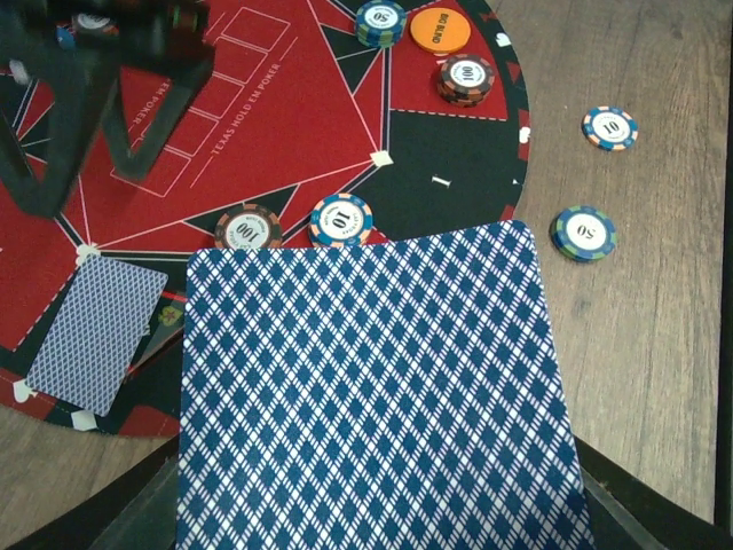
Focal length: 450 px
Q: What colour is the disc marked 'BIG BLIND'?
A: Orange
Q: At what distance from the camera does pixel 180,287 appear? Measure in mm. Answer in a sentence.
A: Its depth is about 280 millimetres.
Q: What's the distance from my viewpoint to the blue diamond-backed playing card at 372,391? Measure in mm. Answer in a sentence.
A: The depth is 70 millimetres.
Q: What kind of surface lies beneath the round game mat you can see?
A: A wood-grain surface
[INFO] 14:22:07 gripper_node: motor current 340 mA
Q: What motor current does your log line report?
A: 340 mA
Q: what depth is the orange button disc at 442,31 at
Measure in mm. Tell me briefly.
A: 362 millimetres.
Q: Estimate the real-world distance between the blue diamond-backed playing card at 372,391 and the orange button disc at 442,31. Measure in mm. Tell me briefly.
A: approx 370 millimetres
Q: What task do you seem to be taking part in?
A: Handling cards for a poker game
